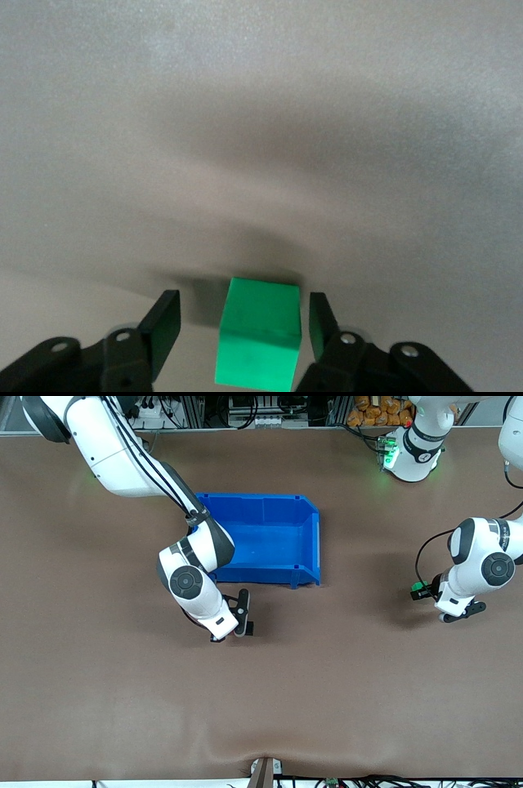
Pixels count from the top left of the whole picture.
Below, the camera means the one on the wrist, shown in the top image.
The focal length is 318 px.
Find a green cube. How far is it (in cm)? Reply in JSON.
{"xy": [259, 334], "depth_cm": 12.7}
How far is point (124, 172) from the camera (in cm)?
14.0
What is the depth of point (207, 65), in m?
0.12
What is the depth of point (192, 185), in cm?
14.0
